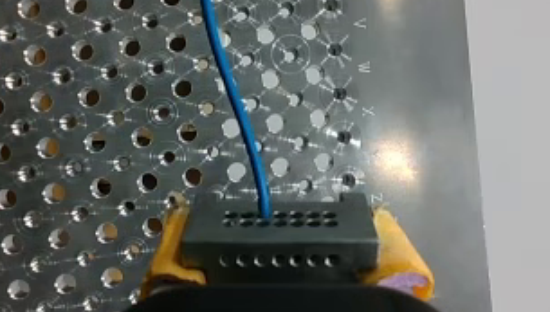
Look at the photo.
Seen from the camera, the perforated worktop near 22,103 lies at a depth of 23.4 cm.
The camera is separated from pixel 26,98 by 23.4 cm.
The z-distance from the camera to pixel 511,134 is 25.7 cm.
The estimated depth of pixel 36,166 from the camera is 23.6 cm.
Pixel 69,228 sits 23.8 cm from the camera.
